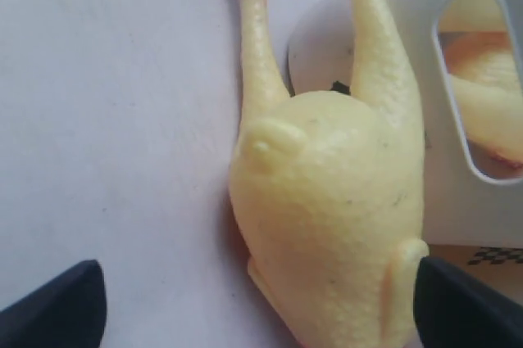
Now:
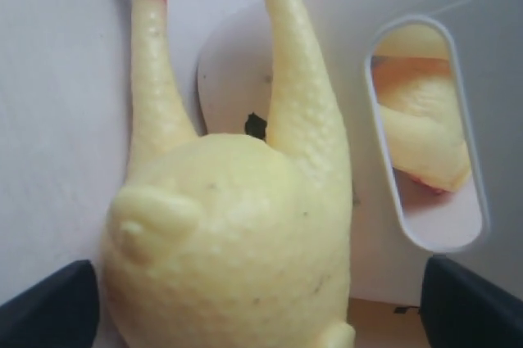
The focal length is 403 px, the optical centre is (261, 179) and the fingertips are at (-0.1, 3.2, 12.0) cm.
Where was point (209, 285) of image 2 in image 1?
[314, 188]
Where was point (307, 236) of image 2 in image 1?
[387, 159]
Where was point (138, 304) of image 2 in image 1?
[263, 204]
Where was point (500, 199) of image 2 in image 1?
out of view
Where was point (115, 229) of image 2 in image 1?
[248, 149]
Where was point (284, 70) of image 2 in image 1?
[364, 39]
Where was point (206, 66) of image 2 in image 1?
[296, 48]
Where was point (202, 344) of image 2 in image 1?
[309, 235]
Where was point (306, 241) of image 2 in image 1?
[387, 163]
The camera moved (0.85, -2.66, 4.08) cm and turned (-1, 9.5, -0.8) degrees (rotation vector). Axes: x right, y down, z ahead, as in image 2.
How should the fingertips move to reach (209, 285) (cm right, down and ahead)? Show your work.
In image 1: (314, 188)
Lens distortion: small
Corrected for the turn = (314, 188) rotated by (1, -9.5, 0.8) degrees = (247, 181)
Parallax in y = 181 − 285 = -104 px
Pixels from centre = 181 − 179 = 2 px
Depth = (focal length × move down − pixels from centre × move ahead) ÷ parallax = (403 × (-2.66) − 2 × 4.08) ÷ (-104) = (-1071.98 − 8.16) ÷ (-104) = -1080.14 ÷ (-104) = 10.4 cm
Right of the camera = (x − centre x) × depth ÷ focal length = (209 − 261) × 10.4 ÷ 403 = -1.3 cm
Down from the camera = (y − centre y) × depth ÷ focal length = (285 − 179) × 10.4 ÷ 403 = 2.7 cm
Offset = (right, down, depth) − fingertips = (-1.3, 2.7, 10.4) − (-0.1, 3.2, 12.0) = (-1.2, -0.5, -1.6) cm
Between the fingers? yes
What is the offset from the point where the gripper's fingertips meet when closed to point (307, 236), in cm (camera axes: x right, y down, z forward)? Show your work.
In image 1: (387, 159)
Lens distortion: small
Corrected for the turn = (387, 159) rotated by (1, -9.5, 0.8) degrees = (317, 154)
Parallax in y = 154 − 236 = -82 px
Pixels from centre = 154 − 179 = -25 px
Depth = (focal length × move down − pixels from centre × move ahead) ÷ parallax = (403 × (-2.66) − (-25) × 4.08) ÷ (-82) = (-1071.98 − (-102)) ÷ (-82) = -969.98 ÷ (-82) = 11.8 cm
Right of the camera = (x − centre x) × depth ÷ focal length = (307 − 261) × 11.8 ÷ 403 = 1.3 cm
Down from the camera = (y − centre y) × depth ÷ focal length = (236 − 179) × 11.8 ÷ 403 = 1.7 cm
Offset = (right, down, depth) − fingertips = (1.3, 1.7, 11.8) − (-0.1, 3.2, 12.0) = (1.4, -1.5, -0.2) cm
Between the fingers? maybe
